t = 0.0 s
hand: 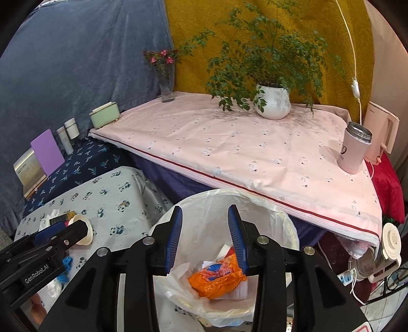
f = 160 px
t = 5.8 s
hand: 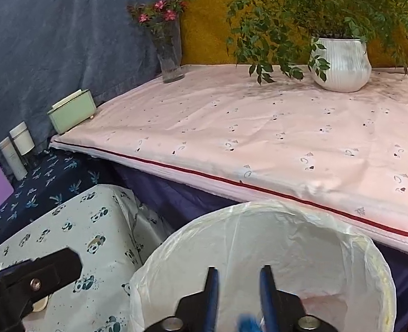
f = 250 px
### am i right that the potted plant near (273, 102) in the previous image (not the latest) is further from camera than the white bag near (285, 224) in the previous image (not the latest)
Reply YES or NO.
YES

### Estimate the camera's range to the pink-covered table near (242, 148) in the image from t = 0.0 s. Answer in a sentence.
The pink-covered table near (242, 148) in the image from t = 0.0 s is at a depth of 42.3 centimetres.

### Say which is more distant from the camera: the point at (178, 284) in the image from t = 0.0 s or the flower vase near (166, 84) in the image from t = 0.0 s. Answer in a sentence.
Out of the point at (178, 284) in the image from t = 0.0 s and the flower vase near (166, 84) in the image from t = 0.0 s, the one further from the camera is the flower vase near (166, 84) in the image from t = 0.0 s.

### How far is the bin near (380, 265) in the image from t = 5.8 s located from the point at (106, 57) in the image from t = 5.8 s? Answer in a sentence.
In the real scene, the bin near (380, 265) in the image from t = 5.8 s and the point at (106, 57) in the image from t = 5.8 s are separated by 122.4 centimetres, point to point.

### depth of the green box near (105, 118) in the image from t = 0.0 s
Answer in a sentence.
The image puts the green box near (105, 118) in the image from t = 0.0 s at a depth of 77.1 centimetres.

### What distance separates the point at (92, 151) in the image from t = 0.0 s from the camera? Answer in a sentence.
Looking through the camera, the point at (92, 151) in the image from t = 0.0 s is about 71.1 centimetres away.

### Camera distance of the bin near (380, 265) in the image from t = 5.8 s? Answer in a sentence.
Relative to the camera, the bin near (380, 265) in the image from t = 5.8 s sits at a depth of 17.6 centimetres.

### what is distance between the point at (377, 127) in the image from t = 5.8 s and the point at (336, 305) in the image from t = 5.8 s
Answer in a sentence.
The point at (377, 127) in the image from t = 5.8 s and the point at (336, 305) in the image from t = 5.8 s sit about 30.0 centimetres from each other.

